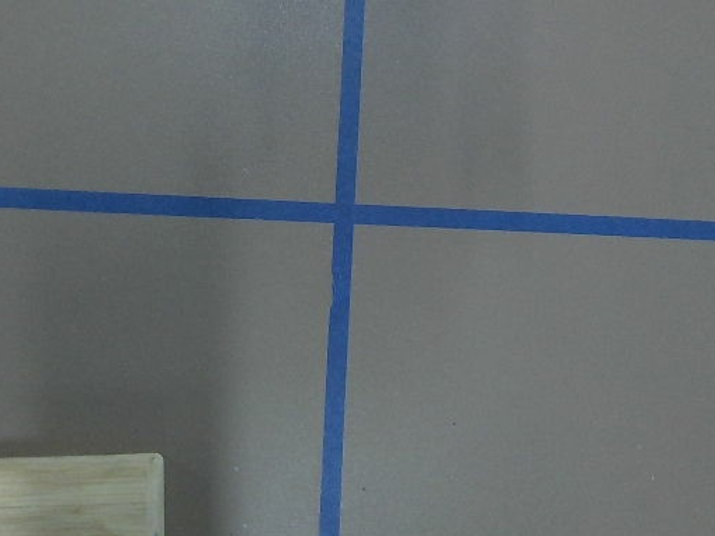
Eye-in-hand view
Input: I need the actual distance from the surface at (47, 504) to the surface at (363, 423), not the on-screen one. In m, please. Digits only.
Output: 0.151
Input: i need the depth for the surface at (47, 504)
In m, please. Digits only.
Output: 0.299
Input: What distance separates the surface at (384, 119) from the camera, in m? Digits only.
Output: 0.329
